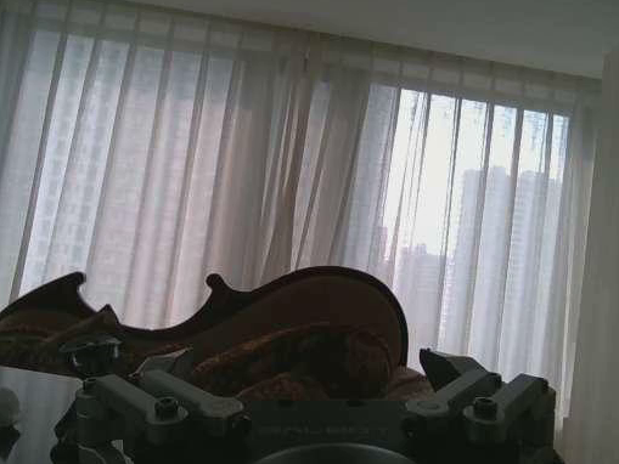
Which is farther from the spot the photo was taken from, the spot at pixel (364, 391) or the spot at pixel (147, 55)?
the spot at pixel (147, 55)

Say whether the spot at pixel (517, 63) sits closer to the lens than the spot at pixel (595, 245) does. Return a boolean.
false

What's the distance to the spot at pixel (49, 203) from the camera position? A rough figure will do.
8 feet

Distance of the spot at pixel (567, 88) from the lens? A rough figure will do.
9 feet

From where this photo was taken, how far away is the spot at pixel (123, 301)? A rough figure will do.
8 feet

